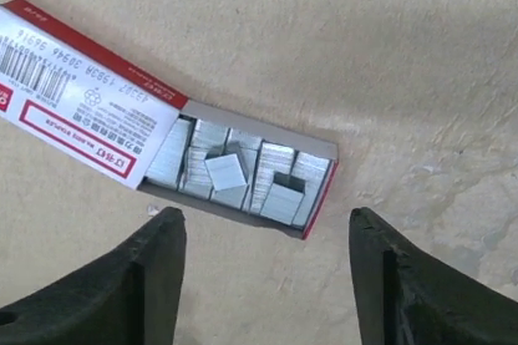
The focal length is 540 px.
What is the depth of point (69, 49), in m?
0.18
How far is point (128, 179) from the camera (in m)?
0.20
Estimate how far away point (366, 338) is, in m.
0.12
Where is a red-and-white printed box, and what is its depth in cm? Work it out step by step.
Location: (51, 80)
Endpoints: (122, 183), (168, 85)
Size in pixels = √((168 − 122)² + (183 − 85)²) = 108 px
Actual size ≈ 4.0 cm
Depth = focal length × actual size ÷ size in pixels = 540 × 4.0 ÷ 108 = 20.0 cm
